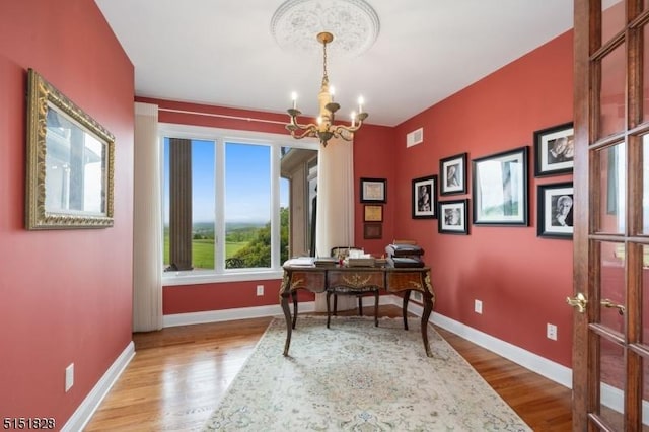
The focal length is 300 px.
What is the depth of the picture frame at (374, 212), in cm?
432.0
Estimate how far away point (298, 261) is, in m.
2.758
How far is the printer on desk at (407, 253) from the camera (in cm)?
287.1
